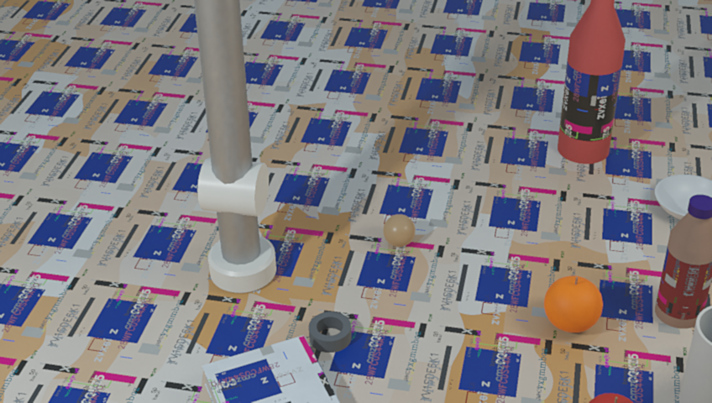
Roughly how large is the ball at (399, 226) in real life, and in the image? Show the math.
Physical span ~ 4.2 cm
Edges: (399, 214), (399, 246)
Span in pixels = 246 - 214 = 32 px
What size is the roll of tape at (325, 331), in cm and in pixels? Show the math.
Physical span ~ 5.0 cm
Edges: (308, 333), (350, 330)
Span in pixels = sqrt((350 - 308)**2 + (333 - 330)**2) = 42 px
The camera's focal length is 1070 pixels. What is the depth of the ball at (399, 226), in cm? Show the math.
Distance = focal length * physical span / span in pixels = 1070 * 4.2 / 32 = 140.4 cm
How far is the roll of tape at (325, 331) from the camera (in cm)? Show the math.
Distance = focal length * physical span / span in pixels = 1070 * 5.0 / 42 = 127.4 cm
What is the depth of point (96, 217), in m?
1.492
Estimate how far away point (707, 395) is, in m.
1.150
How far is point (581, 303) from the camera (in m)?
1.254
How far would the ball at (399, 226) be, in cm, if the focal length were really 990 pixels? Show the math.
Distance = focal length * physical span / span in pixels = 990 * 4.2 / 32 = 129.9 cm
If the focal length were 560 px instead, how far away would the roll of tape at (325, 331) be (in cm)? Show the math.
Distance = focal length * physical span / span in pixels = 560 * 5.0 / 42 = 66.7 cm
